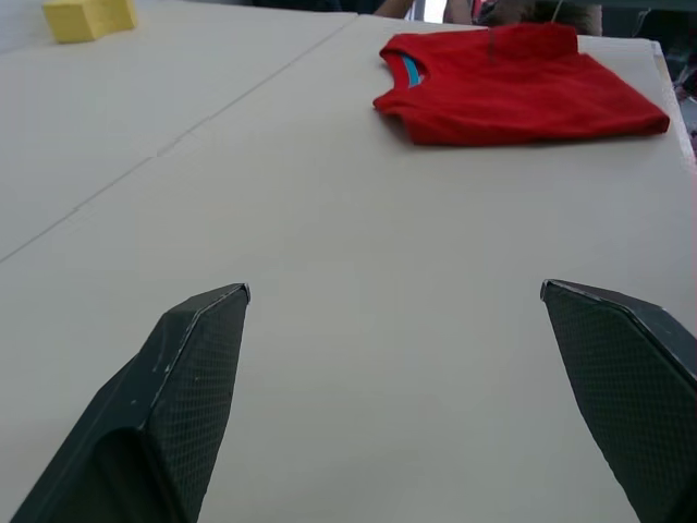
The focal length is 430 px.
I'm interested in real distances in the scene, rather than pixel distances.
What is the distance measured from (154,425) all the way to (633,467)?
0.076m

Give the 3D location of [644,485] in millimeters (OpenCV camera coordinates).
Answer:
(47, 36, 67)

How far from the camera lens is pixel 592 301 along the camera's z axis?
0.080 metres

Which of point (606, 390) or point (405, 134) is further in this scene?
point (405, 134)

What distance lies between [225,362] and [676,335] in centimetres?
7.9

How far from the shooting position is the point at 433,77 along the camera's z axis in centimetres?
46.5

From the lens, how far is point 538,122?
0.366 metres

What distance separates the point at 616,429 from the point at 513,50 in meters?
0.527

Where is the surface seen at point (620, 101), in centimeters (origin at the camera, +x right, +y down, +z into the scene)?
(25.8, -14.9, 39.6)

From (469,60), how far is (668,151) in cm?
23.8

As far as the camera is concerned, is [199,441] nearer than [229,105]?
Yes

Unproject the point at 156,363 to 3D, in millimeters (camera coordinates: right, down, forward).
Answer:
(-29, 16, 64)

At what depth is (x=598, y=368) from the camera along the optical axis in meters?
0.079

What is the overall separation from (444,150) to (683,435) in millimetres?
319

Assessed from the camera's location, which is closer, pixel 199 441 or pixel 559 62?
pixel 199 441

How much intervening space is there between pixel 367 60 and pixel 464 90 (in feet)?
0.569

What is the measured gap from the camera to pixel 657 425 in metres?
0.064

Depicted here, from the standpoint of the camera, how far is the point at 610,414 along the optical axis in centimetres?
7.5

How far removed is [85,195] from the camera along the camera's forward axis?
1.042 feet

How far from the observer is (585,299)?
0.271 feet

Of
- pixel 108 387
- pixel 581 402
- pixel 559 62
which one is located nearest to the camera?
pixel 108 387

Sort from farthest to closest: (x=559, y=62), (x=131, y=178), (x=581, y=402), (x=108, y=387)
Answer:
1. (x=559, y=62)
2. (x=131, y=178)
3. (x=581, y=402)
4. (x=108, y=387)

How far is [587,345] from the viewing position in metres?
0.083
